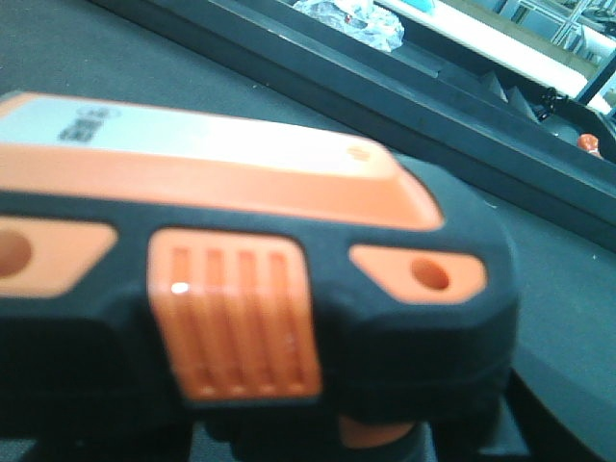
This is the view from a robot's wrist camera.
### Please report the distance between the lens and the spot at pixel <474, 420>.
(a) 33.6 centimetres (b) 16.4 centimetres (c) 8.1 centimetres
(c)

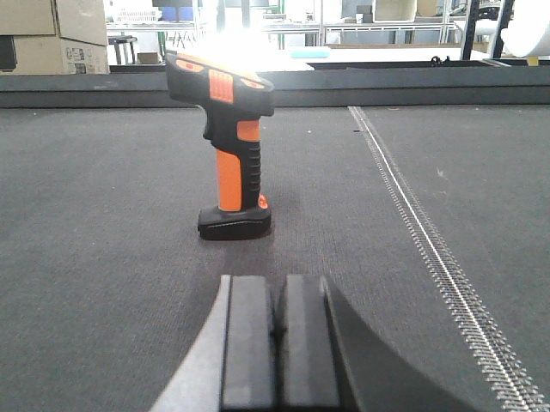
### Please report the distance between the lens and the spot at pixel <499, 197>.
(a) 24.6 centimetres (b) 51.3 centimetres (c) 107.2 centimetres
(b)

